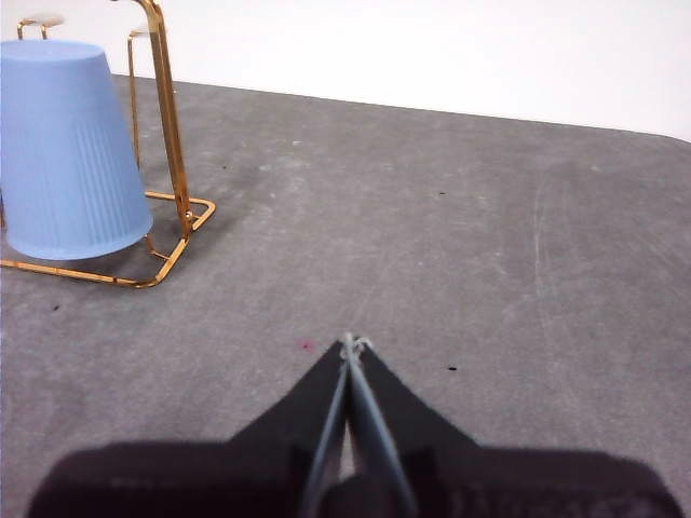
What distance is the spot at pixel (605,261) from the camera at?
407 millimetres.
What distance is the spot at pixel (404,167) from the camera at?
540 millimetres.
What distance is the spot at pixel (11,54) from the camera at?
237 millimetres.
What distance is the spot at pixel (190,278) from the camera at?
341 millimetres.
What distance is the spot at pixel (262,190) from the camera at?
465 millimetres.
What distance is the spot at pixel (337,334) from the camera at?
308 millimetres.
